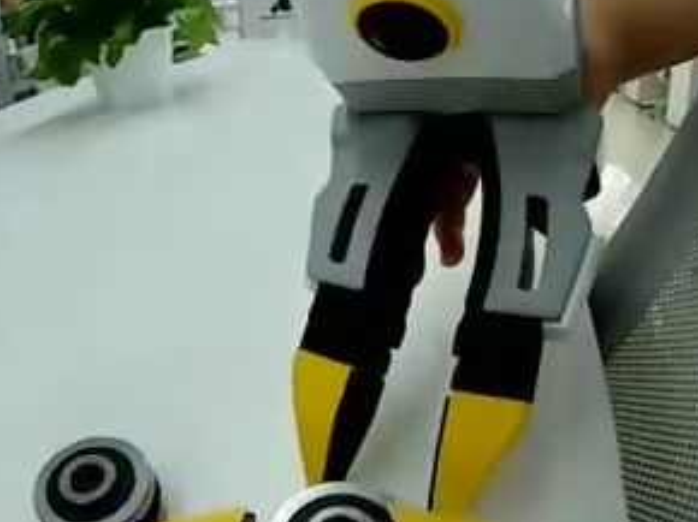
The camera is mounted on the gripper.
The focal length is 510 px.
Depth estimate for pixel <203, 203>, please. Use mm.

About 370 mm

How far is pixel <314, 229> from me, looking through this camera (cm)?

About 16.8 cm

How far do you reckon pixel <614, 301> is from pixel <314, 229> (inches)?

About 6.9 in

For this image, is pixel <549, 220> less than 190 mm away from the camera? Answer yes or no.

Yes

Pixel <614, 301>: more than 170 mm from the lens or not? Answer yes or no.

Yes

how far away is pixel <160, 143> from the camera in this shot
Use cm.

About 54.1 cm

